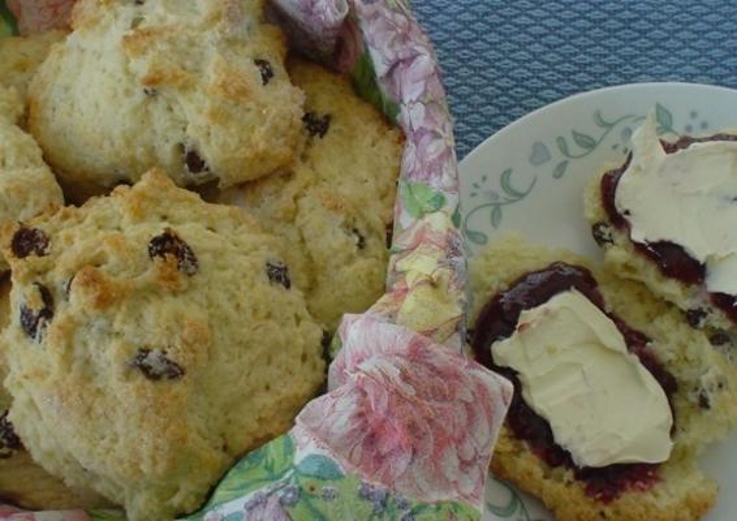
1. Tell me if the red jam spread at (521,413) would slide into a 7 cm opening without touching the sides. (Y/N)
Y
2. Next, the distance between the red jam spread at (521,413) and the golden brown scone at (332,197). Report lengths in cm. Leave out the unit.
9.9
